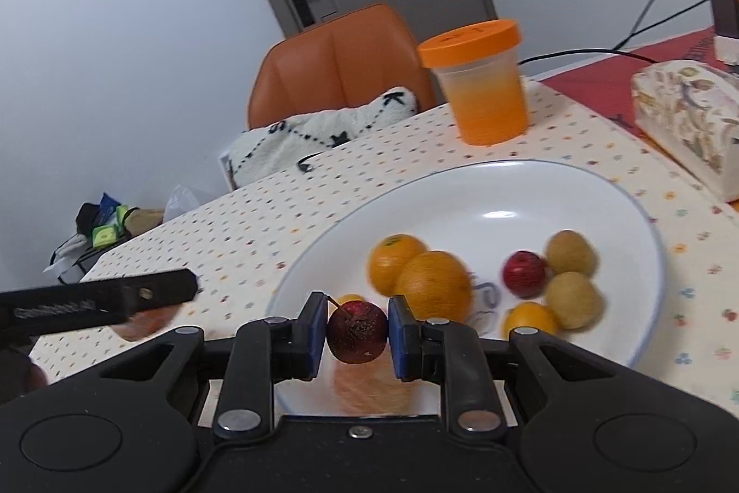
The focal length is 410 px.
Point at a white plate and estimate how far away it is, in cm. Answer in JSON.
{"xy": [478, 211], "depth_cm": 26.3}
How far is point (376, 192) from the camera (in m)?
0.385
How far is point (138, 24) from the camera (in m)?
1.479
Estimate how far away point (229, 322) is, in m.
0.296
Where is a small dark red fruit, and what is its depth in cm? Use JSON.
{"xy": [356, 333], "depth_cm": 12.3}
